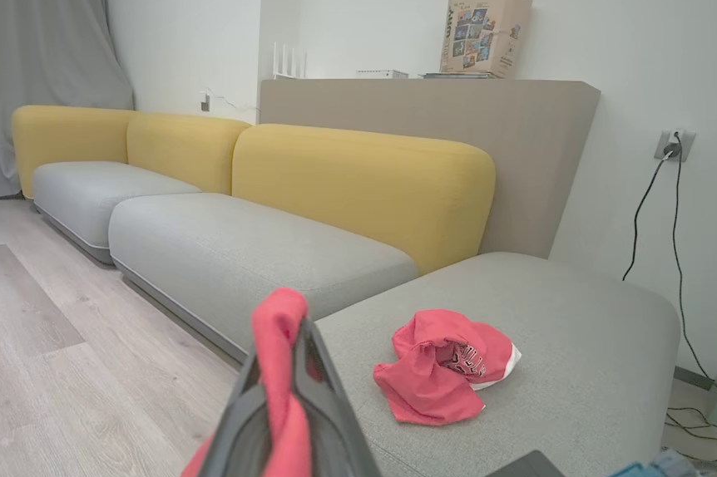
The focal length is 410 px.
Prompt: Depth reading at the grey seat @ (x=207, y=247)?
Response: ~1206mm.

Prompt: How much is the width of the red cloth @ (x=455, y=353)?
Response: ~142mm.

